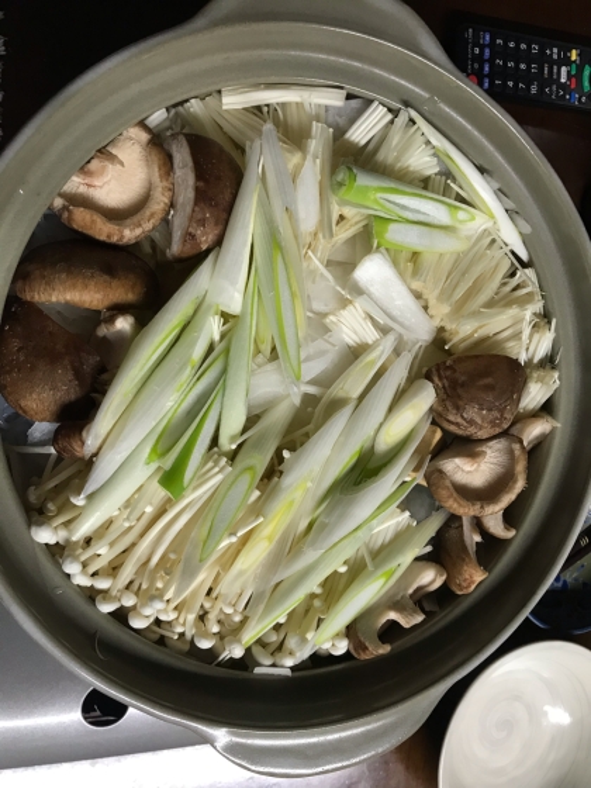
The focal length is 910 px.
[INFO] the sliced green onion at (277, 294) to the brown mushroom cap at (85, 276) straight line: 0.079 meters.
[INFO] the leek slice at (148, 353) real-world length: 0.100 meters.
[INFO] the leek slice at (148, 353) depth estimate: 0.374 meters.
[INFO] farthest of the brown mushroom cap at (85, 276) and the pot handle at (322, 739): The pot handle.
